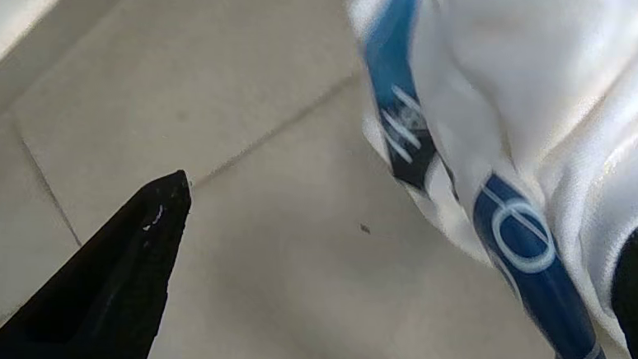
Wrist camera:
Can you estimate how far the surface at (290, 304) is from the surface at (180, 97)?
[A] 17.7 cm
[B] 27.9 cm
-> B
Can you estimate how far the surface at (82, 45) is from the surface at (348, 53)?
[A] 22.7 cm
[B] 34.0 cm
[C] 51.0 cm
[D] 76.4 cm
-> B
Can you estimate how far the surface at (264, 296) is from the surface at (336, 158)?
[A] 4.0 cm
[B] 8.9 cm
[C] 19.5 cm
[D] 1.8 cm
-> C
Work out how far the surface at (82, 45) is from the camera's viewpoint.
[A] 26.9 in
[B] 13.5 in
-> A
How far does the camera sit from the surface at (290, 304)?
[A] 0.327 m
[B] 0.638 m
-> B
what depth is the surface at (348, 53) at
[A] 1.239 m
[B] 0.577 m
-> B
